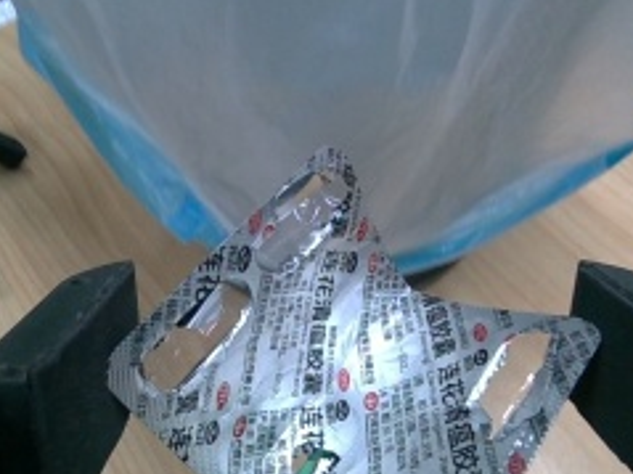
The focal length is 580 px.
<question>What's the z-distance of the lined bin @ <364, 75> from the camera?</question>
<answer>Close to 120 millimeters.</answer>
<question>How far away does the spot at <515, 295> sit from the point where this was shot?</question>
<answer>About 330 millimeters.</answer>
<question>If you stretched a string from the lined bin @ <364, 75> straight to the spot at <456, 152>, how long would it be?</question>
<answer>That's roughly 71 millimeters.</answer>
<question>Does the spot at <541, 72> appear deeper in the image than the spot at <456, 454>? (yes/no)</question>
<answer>yes</answer>
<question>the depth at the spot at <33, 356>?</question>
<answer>Somewhere near 67 millimeters.</answer>
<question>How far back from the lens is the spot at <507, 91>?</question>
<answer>Looks like 170 millimeters.</answer>
